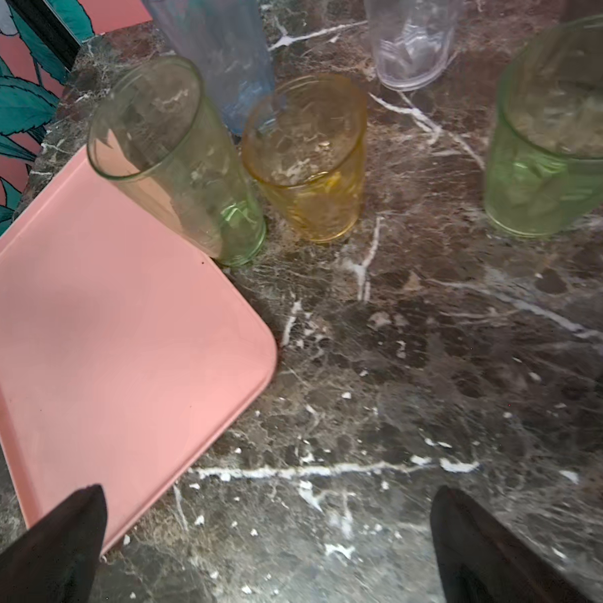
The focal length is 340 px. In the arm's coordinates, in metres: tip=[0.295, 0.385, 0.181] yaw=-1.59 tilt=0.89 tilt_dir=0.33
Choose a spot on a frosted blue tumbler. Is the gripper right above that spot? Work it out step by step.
Frosted blue tumbler: pixel (211, 30)
Going straight down, the gripper lands at: (354, 469)
Gap right in the picture ≈ -0.060 m
Gap up in the picture ≈ 0.290 m
Picture right, in the arm's axes = (cos(yaw), sin(yaw)) = (cos(-1.59), sin(-1.59)) = (-0.019, -1.000)
Picture up, in the arm's axes = (-sin(yaw), cos(yaw)) = (1.000, -0.019)
Move = gap right * picture right + gap up * picture up = -0.060 * (-0.019, -1.000) + 0.290 * (1.000, -0.019) = (0.291, 0.054) m
Goal = tip + move = (0.295, 0.385) + (0.291, 0.054) = (0.586, 0.439) m
Length of the move = sqrt(0.291^2 + 0.054^2) = 0.296 m
Lined up (within 0.02 m)? 0.296 >= 0.02, so no
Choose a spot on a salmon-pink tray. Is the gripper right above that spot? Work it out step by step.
Salmon-pink tray: pixel (124, 348)
Going straight down, the gripper lands at: (354, 469)
Gap right in the picture ≈ -0.211 m
Gap up in the picture ≈ 0.101 m
Picture right, in the arm's axes = (cos(yaw), sin(yaw)) = (cos(-1.59), sin(-1.59)) = (-0.019, -1.000)
Picture up, in the arm's axes = (-sin(yaw), cos(yaw)) = (1.000, -0.019)
Move = gap right * picture right + gap up * picture up = -0.211 * (-0.019, -1.000) + 0.101 * (1.000, -0.019) = (0.105, 0.209) m
Goal = tip + move = (0.295, 0.385) + (0.105, 0.209) = (0.400, 0.594) m
Length of the move = sqrt(0.105^2 + 0.209^2) = 0.234 m
Lined up (within 0.02 m)? 0.234 >= 0.02, so no
